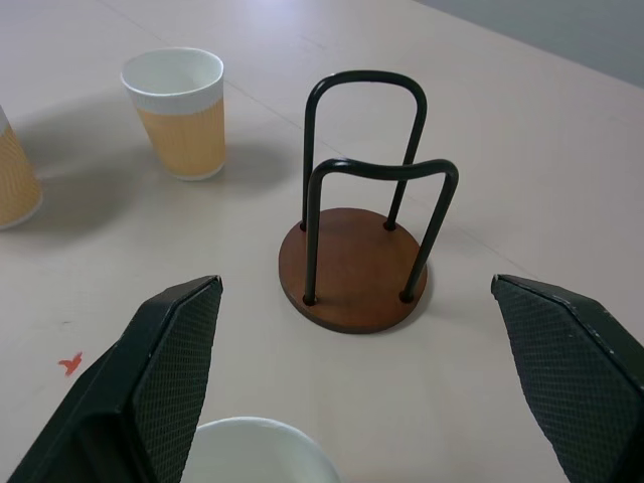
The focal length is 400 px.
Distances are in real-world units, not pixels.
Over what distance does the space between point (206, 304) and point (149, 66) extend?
11.05 inches

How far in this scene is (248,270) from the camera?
0.283m

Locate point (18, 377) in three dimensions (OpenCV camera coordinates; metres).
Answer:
(-0.168, 0.077, 0.222)

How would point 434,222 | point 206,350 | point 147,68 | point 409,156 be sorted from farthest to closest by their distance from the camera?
point 147,68 → point 409,156 → point 434,222 → point 206,350

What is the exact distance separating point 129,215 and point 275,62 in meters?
0.285

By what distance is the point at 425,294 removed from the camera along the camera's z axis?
0.280 m

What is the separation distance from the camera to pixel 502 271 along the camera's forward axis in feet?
0.976

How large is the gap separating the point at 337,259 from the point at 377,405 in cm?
10.2

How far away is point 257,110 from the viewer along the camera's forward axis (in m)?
0.417

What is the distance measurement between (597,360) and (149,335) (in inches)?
2.98

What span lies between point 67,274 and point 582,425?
11.70 inches

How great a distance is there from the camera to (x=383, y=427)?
21.9 cm

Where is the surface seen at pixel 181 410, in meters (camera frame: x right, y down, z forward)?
(-0.025, 0.031, 0.072)

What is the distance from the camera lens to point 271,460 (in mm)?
144

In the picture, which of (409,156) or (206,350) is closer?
(206,350)

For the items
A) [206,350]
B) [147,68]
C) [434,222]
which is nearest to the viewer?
[206,350]

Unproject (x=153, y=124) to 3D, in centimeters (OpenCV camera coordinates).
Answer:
(-12.1, -8.7, 29.3)

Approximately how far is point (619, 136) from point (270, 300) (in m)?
0.433

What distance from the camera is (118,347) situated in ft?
0.215

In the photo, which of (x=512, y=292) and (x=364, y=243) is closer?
(x=512, y=292)

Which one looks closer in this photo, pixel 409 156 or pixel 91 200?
pixel 409 156

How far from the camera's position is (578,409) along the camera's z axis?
0.070 meters

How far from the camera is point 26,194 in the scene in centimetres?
28.5
